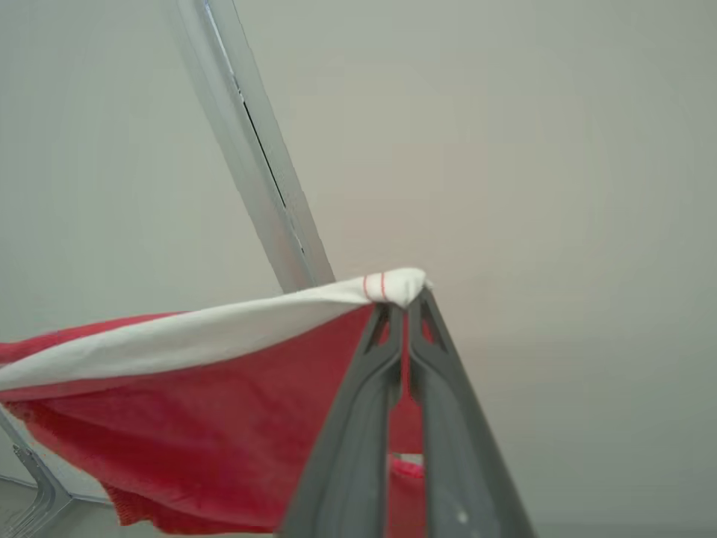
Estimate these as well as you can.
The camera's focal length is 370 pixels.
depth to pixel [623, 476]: 0.385 m
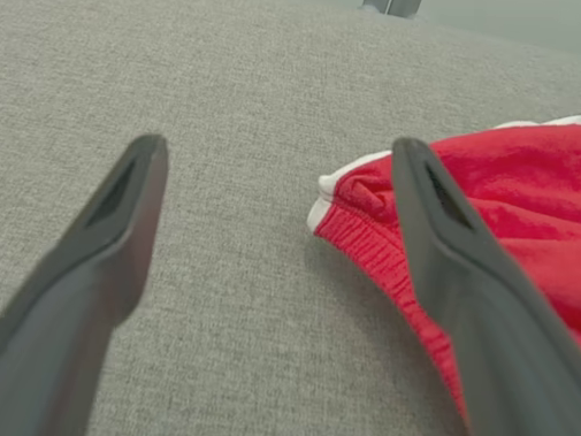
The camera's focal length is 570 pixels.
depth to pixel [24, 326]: 0.067 m
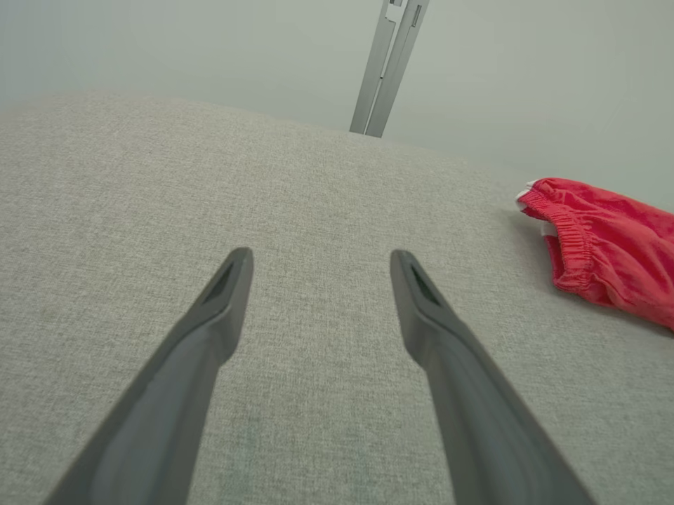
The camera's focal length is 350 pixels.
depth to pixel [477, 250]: 0.279 m
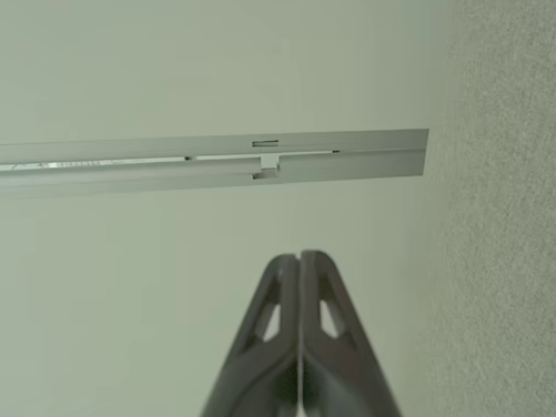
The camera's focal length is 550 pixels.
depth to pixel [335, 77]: 0.702 m
